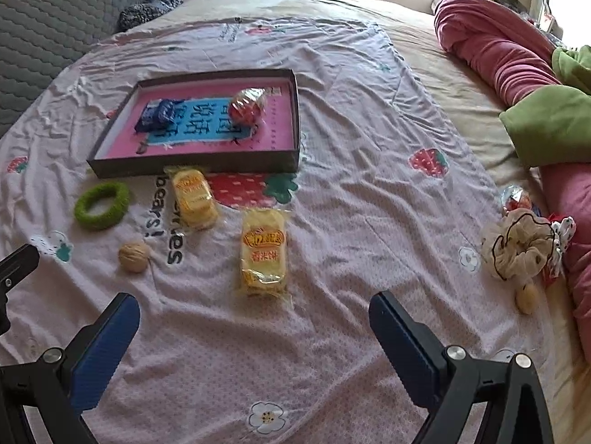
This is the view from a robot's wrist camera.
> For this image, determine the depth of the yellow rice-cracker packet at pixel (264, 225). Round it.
26 centimetres
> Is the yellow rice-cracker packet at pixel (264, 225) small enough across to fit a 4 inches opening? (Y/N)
Y
